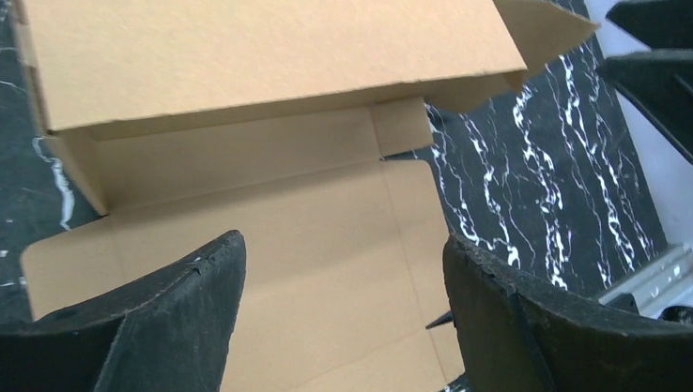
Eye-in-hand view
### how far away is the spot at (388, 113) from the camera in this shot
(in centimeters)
43.9 cm from the camera.

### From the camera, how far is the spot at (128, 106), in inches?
The depth is 6.1 in.

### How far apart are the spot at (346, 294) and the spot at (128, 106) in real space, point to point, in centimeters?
Close to 27.5 cm.

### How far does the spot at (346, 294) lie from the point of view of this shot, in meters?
It's about 0.385 m away.

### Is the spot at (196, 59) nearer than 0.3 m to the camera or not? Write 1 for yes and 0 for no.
1

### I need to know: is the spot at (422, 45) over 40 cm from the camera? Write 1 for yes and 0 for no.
0

